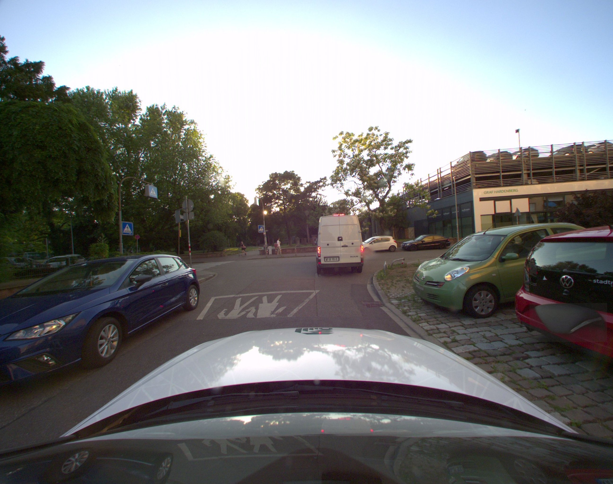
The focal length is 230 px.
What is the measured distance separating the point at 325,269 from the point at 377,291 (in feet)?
13.4

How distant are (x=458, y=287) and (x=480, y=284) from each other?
2.16ft

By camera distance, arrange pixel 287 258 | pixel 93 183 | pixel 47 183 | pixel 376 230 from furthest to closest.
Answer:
pixel 376 230
pixel 287 258
pixel 93 183
pixel 47 183

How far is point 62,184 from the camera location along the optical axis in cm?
622

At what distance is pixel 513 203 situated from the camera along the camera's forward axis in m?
24.2

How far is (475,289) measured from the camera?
13.4 feet

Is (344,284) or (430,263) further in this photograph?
(344,284)

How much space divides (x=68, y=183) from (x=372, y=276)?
9821 millimetres

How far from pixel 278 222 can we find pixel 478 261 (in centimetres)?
3915

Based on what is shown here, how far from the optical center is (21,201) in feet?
21.3

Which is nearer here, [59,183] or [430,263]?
[430,263]

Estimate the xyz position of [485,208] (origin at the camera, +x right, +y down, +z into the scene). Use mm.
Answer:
(18540, -3367, 24339)

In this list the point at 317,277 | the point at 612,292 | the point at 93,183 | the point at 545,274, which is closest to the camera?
the point at 612,292

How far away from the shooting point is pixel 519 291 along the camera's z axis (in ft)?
9.97

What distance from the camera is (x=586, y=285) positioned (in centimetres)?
226

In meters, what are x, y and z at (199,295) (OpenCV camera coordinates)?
(-2.93, 1.42, 6.02)

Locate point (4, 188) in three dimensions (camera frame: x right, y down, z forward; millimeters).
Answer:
(-7645, -1290, 5726)

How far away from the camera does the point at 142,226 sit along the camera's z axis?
26.8 meters

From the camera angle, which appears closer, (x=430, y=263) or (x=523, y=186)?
(x=430, y=263)

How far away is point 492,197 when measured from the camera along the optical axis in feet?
79.7

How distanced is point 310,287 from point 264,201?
35449 mm

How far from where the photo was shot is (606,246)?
7.22 ft

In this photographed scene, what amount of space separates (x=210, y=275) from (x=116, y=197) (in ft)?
16.6
